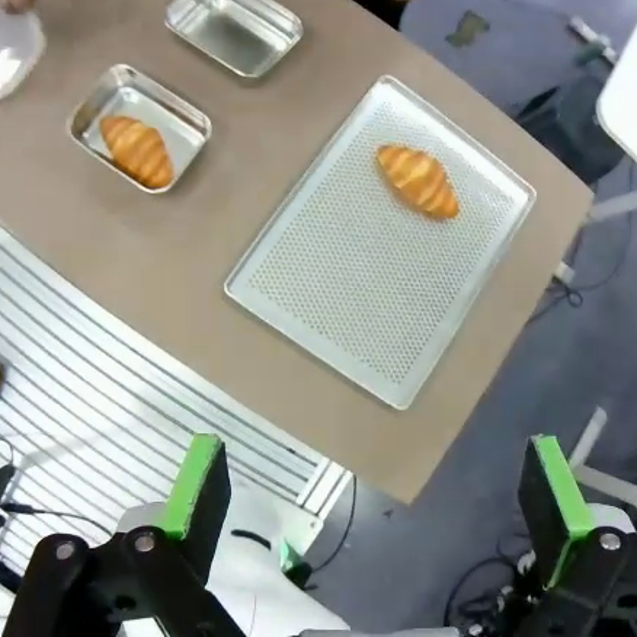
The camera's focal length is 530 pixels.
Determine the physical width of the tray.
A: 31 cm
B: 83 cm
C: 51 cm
A

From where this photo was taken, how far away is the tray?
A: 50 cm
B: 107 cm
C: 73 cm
C

